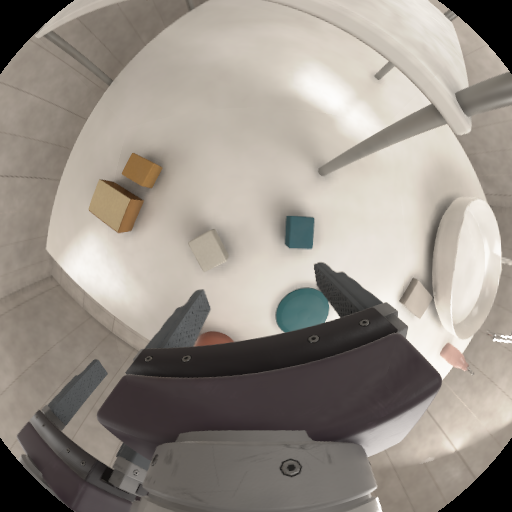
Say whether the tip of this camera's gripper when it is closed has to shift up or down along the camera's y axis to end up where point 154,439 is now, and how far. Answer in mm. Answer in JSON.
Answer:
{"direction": "down", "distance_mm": 19}

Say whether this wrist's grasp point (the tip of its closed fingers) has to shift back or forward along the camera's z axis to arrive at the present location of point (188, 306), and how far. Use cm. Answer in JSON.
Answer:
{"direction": "back", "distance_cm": 3.5}

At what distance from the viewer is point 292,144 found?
39.3 cm

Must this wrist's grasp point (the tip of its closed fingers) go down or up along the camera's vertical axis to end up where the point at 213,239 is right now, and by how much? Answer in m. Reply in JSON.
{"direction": "up", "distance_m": 0.066}

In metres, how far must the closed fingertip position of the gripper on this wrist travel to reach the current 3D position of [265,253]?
0.268

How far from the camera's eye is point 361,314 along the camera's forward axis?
2.59 inches

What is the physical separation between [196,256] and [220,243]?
0.060 m

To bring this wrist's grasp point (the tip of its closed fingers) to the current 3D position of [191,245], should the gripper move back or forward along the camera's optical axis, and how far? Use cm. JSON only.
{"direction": "forward", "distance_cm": 20.4}

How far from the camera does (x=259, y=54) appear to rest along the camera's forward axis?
32.3 centimetres

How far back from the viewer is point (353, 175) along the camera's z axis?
41.1 centimetres

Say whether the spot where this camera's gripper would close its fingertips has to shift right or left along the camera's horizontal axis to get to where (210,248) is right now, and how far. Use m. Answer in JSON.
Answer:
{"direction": "left", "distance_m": 0.100}

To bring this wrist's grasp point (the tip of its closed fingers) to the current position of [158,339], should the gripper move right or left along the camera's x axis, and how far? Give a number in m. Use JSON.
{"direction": "left", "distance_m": 0.066}

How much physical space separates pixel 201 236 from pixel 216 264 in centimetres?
6.8

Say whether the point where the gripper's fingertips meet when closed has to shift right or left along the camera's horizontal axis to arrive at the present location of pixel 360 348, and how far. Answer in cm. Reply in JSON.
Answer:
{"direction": "right", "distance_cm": 2.9}

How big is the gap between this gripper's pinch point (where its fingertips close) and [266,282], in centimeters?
28.3

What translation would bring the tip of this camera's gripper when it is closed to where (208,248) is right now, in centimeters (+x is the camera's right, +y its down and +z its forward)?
(-10.4, -4.7, 20.7)

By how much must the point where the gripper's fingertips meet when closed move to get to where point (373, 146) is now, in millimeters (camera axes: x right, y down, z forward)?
(157, -181, 11)

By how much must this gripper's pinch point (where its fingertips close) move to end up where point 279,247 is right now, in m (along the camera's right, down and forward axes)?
(0.051, -0.052, 0.262)

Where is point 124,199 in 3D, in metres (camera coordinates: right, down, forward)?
(-0.298, -0.128, 0.344)

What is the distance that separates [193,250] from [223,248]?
0.068 meters
